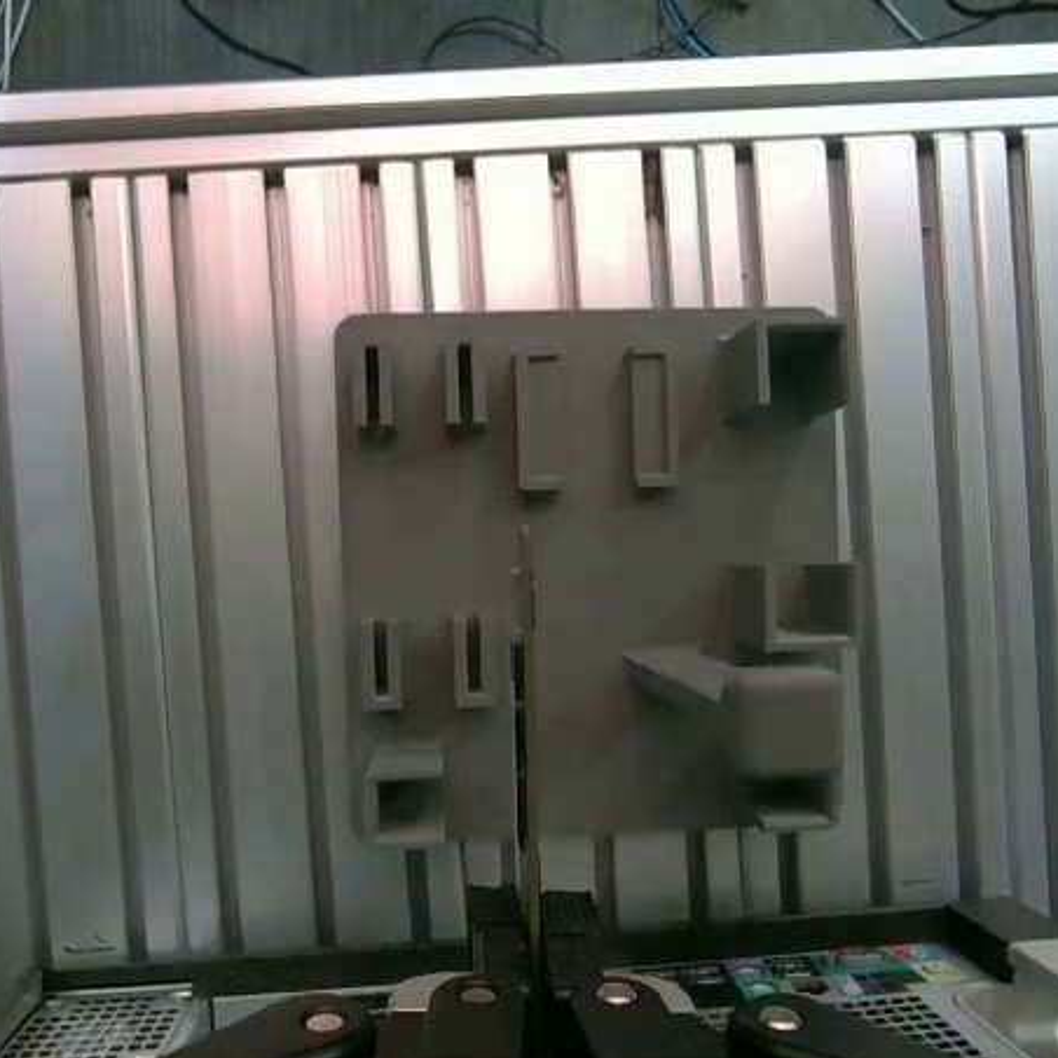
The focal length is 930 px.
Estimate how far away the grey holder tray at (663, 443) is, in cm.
38.5
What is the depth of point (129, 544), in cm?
38.2
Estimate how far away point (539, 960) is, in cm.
13.4
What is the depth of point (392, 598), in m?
0.379
